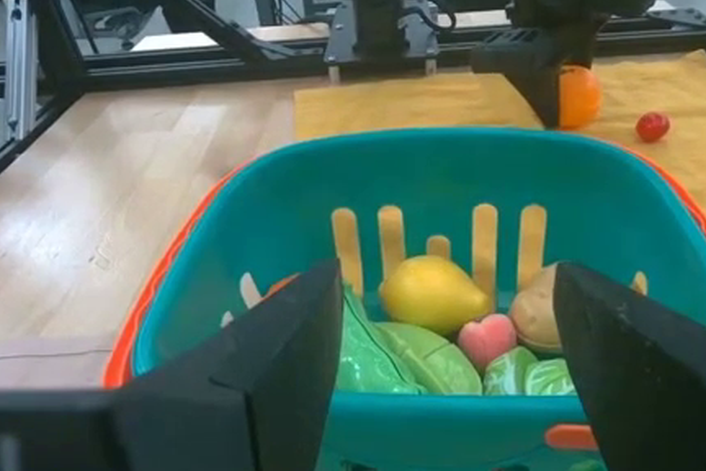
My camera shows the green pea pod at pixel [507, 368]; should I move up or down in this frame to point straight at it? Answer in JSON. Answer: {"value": "down"}
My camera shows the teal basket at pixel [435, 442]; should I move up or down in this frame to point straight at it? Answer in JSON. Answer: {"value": "down"}
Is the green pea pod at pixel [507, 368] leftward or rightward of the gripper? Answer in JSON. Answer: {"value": "right"}
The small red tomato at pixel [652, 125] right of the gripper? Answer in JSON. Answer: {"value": true}
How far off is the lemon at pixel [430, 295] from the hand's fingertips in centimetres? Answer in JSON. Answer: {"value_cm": 16.7}
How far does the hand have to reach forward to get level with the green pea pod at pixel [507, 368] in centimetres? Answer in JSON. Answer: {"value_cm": 9.9}
